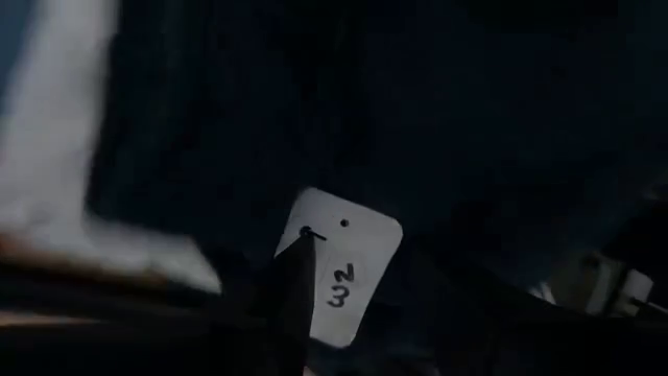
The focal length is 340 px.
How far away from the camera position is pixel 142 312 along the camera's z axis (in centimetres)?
19.5

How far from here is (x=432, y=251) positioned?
0.092m

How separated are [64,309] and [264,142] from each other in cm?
16.6

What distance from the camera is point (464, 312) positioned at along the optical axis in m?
0.069

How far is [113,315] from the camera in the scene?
19.5cm

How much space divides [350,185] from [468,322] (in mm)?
65

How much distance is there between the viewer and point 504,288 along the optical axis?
6.9 centimetres

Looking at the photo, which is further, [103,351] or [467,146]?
[467,146]

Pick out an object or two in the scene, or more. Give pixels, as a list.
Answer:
- white paper tag (339, 265)

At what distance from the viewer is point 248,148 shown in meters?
0.120

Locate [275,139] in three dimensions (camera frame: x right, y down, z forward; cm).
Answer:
(-2.2, -1.8, 11.9)

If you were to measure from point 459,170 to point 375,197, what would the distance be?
0.110ft

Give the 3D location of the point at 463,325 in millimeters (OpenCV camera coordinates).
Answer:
(27, 28, 70)

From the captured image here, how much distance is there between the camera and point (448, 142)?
0.123m

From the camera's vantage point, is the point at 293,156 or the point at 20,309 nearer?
the point at 293,156

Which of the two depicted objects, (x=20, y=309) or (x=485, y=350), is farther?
(x=20, y=309)

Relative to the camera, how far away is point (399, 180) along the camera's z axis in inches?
4.88
